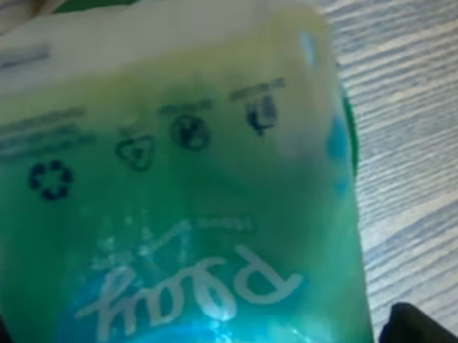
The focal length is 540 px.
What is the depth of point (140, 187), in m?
0.065
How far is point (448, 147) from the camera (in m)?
0.206
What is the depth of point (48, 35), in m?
0.070
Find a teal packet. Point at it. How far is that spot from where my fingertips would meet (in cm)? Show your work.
Where the fingertips would meet: pixel (211, 327), depth ~ 9.5 cm
Teal packet: pixel (127, 142), depth ~ 6.3 cm
Forward = object depth - fingertip depth = 6.3 - 9.5 = -3.2 cm
Right of the fingertips ~ -1.0 cm
Down from the fingertips ~ -3.3 cm
Distance = sqrt(forward**2 + right**2 + down**2) = sqrt((-3.2)**2 + (-1.0)**2 + (-3.3)**2) = 4.7 cm
